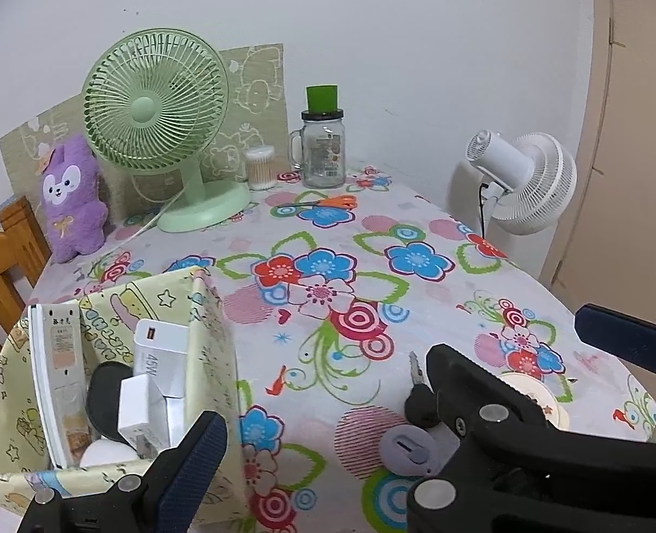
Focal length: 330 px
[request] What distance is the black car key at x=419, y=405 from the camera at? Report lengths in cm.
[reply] I'd estimate 22.7 centimetres.
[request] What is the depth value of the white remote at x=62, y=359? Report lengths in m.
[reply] About 0.179 metres.
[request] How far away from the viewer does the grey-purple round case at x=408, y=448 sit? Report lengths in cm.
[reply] The camera is 19.4 centimetres from the grey-purple round case at x=408, y=448.
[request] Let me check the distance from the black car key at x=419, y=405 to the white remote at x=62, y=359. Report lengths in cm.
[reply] Just about 27.3 centimetres.
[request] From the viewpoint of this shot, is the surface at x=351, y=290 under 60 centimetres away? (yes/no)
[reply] Yes.
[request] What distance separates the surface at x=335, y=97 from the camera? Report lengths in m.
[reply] The surface at x=335, y=97 sits about 0.518 metres away.
